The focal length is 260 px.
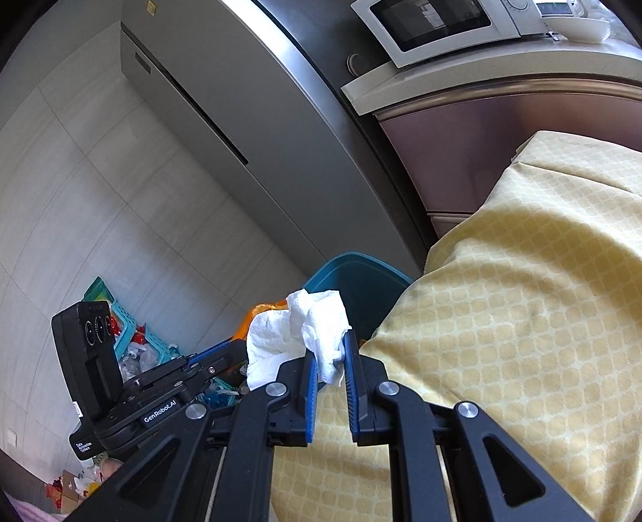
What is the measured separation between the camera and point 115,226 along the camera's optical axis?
100.0 cm

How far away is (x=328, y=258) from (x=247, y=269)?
0.528 meters

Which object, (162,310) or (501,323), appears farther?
(162,310)

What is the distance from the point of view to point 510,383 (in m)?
0.097

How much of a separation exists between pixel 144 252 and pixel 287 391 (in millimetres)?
1374

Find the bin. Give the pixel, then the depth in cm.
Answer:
(356, 276), 37.4 cm

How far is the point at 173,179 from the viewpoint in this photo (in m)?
1.150

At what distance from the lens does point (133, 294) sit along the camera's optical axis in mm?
1087

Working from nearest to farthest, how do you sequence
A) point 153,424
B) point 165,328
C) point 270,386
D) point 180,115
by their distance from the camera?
point 270,386 → point 153,424 → point 180,115 → point 165,328

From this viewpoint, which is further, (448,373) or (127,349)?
(127,349)

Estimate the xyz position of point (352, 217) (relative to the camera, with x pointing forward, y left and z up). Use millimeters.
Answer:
(791, -98, 137)

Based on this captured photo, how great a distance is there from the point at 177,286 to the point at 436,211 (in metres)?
1.255

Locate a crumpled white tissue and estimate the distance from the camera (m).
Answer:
(301, 333), 0.119 m

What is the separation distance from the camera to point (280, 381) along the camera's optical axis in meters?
0.085

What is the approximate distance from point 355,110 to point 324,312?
60.2 cm

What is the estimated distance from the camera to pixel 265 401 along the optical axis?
2.75 inches

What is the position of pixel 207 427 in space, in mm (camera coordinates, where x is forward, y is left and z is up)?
(59, 34, -48)

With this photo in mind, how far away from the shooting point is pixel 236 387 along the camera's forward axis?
129.3 centimetres

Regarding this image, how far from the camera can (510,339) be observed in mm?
113
